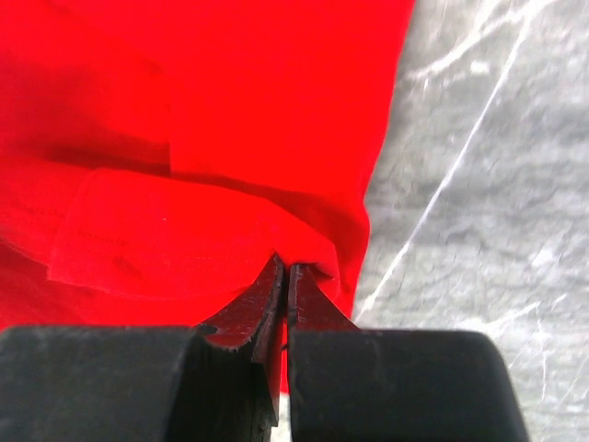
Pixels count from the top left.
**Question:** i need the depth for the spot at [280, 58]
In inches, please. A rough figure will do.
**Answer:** 6 in.

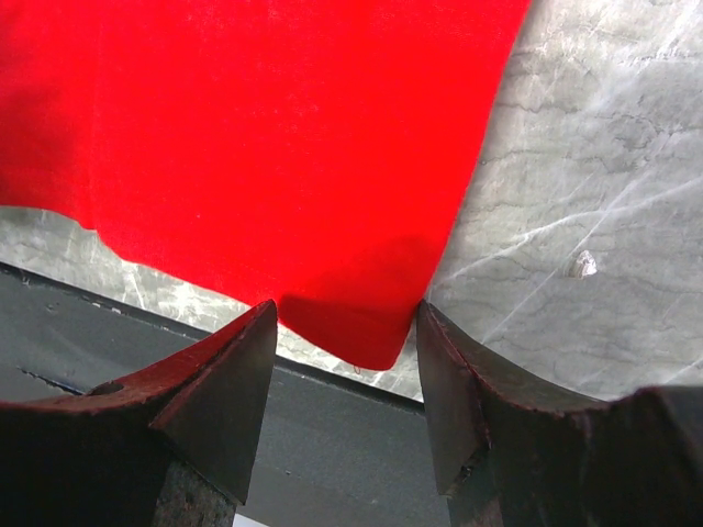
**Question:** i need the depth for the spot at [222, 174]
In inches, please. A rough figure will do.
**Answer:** 5 in.

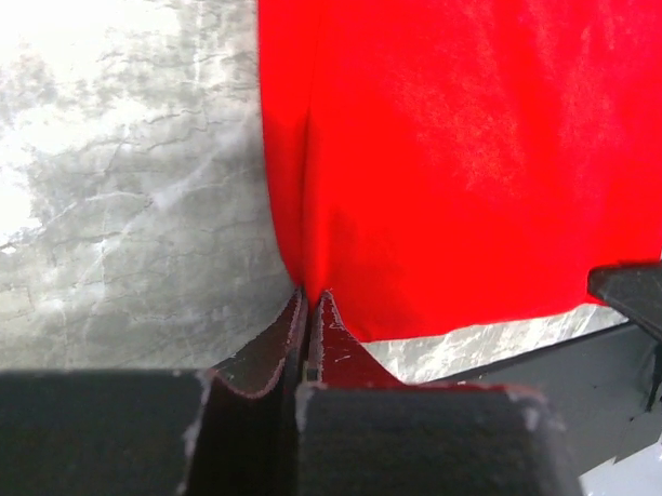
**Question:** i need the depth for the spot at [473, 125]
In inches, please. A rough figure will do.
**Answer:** 6 in.

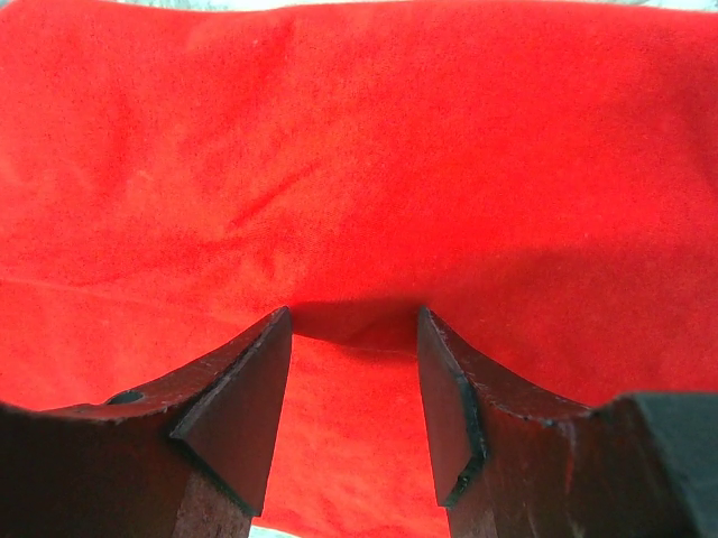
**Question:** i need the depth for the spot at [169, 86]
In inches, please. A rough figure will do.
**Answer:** 6 in.

